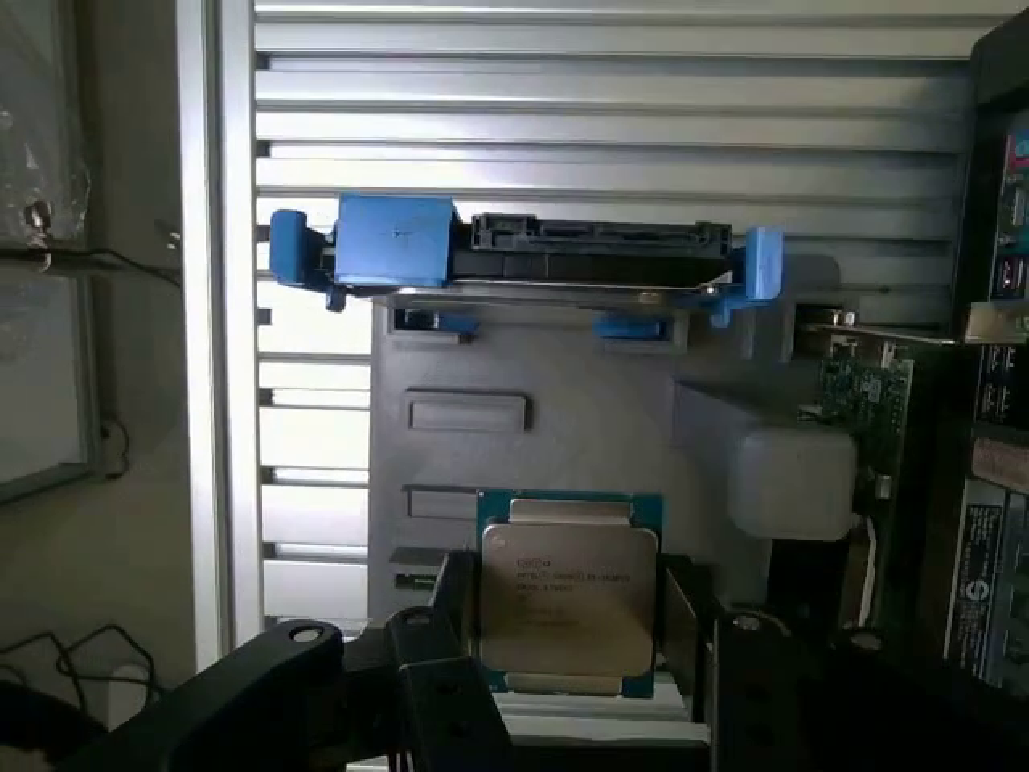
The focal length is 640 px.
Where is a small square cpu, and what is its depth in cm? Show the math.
Position in the image: (569, 558)
Edge pixels: (564, 692), (571, 492)
Span in pixels = √((571 − 564)² + (692 − 492)²) = 200 px
True span ≈ 4.3 cm
Distance from the camera = focal length × true span / span in pixels = 640 × 4.3 / 200 = 13.8 cm
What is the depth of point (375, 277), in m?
0.144
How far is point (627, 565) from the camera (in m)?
0.135
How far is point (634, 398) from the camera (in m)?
0.298
